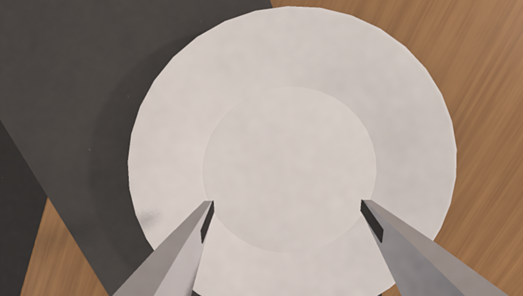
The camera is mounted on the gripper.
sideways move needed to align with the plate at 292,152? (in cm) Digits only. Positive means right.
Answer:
1
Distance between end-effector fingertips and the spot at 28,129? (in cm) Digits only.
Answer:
23
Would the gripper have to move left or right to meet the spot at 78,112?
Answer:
left
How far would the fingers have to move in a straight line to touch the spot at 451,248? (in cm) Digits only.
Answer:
20
